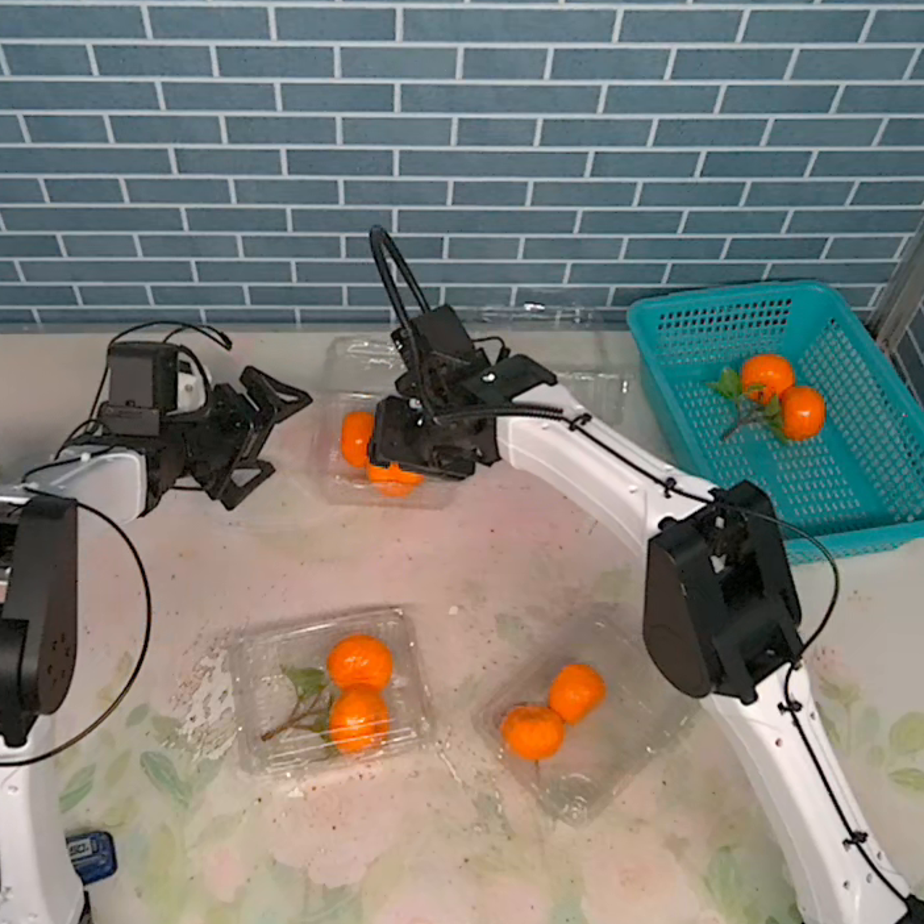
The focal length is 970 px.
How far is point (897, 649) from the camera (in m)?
0.972
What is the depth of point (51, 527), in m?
0.565
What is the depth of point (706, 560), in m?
0.626
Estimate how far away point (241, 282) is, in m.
1.222
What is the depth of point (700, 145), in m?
1.068
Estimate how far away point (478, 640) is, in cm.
96.7
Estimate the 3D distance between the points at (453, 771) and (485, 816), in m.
0.048
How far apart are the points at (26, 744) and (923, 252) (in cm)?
110.7
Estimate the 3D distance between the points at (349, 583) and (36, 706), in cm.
48.6
